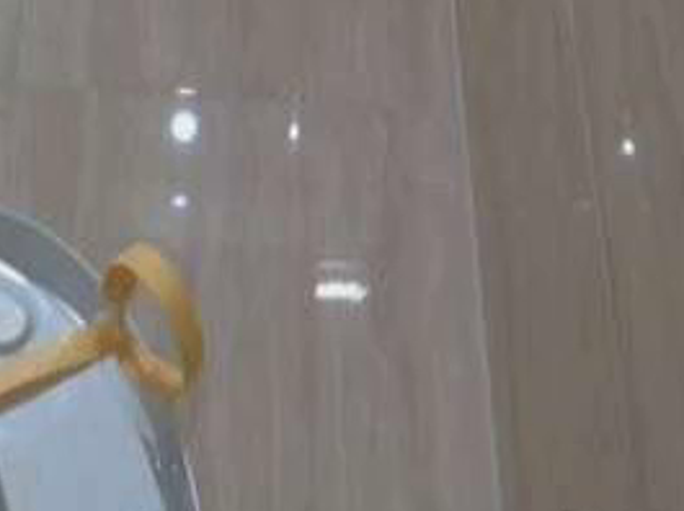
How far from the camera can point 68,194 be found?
83.2 cm

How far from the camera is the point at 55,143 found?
2.770 ft

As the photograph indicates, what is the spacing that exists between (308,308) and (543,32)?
11.76 inches

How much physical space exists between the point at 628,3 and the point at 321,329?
0.371 m

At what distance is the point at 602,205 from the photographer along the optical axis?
0.661 m

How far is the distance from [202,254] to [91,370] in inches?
14.60

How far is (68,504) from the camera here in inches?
16.98

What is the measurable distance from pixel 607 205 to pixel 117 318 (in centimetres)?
37.9

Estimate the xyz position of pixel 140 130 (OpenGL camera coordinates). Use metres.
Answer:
(-0.209, 0.097, -0.866)

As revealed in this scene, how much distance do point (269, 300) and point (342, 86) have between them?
0.208 meters

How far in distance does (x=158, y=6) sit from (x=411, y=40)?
0.283 metres

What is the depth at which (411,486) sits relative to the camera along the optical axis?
798 mm

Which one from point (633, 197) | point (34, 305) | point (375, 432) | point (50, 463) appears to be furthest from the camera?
point (375, 432)

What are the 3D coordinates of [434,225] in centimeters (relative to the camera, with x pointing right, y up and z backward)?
(9.8, 2.4, -89.5)

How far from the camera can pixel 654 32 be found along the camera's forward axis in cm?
58.9

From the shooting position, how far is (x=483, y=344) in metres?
0.863

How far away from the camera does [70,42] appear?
879 mm

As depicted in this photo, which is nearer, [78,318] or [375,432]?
[78,318]

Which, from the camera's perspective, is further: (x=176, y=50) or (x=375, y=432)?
(x=176, y=50)

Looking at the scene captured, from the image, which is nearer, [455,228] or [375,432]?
[375,432]

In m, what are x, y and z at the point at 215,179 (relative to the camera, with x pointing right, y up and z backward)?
(-0.132, 0.059, -0.867)

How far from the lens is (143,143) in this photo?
2.832ft

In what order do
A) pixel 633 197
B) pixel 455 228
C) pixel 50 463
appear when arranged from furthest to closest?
1. pixel 455 228
2. pixel 633 197
3. pixel 50 463
